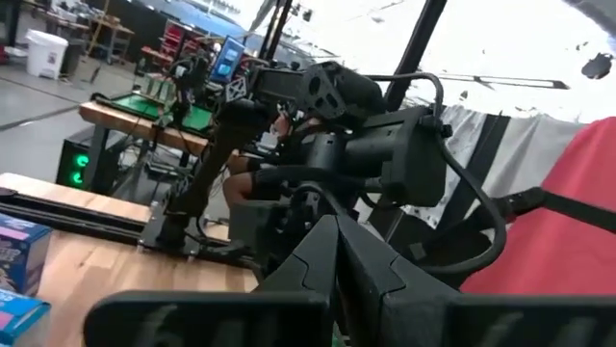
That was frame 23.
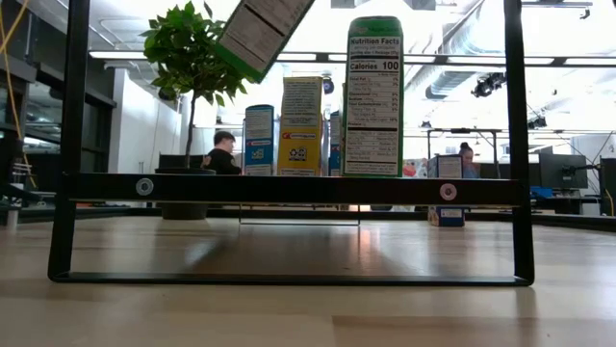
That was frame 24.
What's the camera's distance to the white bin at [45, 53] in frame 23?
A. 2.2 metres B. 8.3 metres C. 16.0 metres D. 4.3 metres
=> D.
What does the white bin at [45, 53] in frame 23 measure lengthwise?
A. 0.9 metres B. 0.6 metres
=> B.
